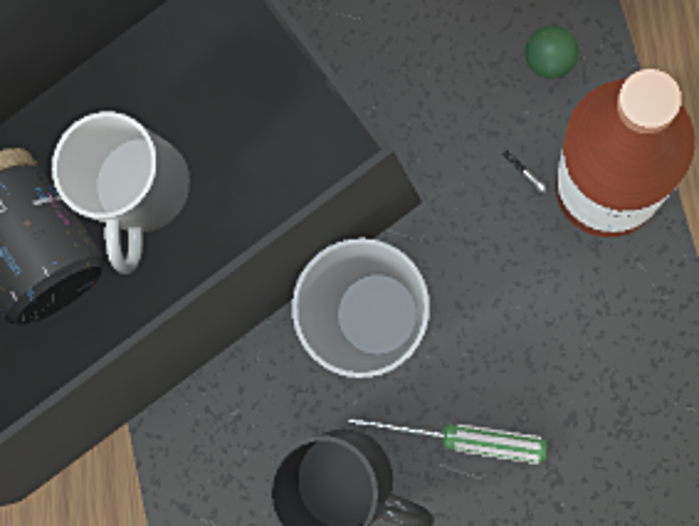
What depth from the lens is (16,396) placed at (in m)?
0.95

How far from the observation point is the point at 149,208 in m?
0.88

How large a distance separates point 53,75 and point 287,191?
210 mm

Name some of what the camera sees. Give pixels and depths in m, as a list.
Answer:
- screwdriver (480,440): 0.885 m
- jar (20,235): 0.875 m
- ball (552,53): 0.881 m
- mug (337,490): 0.910 m

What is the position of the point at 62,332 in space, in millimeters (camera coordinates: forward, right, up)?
(950, -221, -53)

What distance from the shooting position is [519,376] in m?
0.90

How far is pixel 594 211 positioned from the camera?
0.79 metres

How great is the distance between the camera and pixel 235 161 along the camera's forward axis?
0.94m

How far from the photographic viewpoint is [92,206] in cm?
92.0

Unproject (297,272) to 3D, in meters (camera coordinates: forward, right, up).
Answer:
(0.849, -0.036, -0.006)

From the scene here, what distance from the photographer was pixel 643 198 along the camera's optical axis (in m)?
0.71

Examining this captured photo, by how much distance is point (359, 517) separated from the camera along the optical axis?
0.91 m
